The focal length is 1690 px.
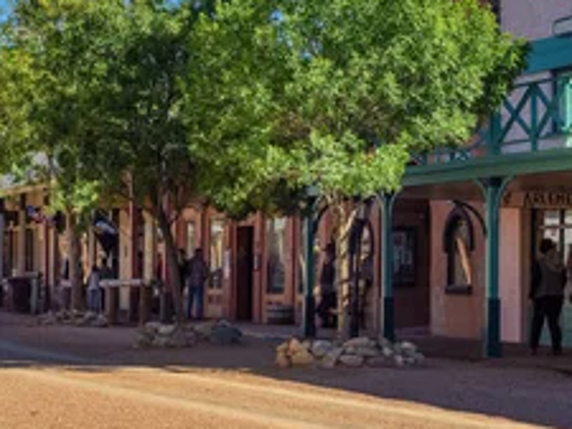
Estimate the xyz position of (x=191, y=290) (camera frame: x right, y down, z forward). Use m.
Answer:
(-2.40, 1.95, 43.14)

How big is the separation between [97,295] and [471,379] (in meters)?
22.9

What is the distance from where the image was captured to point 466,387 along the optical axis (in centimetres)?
1996

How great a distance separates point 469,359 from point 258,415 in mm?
9960

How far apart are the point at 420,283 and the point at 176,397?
20.6 m

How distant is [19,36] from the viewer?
3708cm

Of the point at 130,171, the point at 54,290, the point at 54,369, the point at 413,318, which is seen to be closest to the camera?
the point at 54,369

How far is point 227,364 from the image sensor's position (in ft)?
80.3

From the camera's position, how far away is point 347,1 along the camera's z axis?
22836 millimetres

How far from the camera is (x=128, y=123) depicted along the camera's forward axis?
30.2 m

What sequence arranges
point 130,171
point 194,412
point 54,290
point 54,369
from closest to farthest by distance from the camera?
point 194,412 < point 54,369 < point 130,171 < point 54,290

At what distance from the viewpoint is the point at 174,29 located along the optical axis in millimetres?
29432

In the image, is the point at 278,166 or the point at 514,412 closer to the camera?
the point at 514,412

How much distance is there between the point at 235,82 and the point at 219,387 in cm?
507

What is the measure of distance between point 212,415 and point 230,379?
17.0 feet

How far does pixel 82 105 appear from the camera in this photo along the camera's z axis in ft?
98.6

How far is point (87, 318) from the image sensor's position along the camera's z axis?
3855 centimetres

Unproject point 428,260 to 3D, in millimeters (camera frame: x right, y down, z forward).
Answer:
(3194, 1026, 38147)

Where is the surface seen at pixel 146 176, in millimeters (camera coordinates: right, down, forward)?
(-2595, -708, 31315)

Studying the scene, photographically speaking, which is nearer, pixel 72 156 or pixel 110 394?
pixel 110 394

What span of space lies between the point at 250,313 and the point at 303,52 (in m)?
19.2

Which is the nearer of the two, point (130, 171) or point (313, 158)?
point (313, 158)

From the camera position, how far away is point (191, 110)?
24820 millimetres
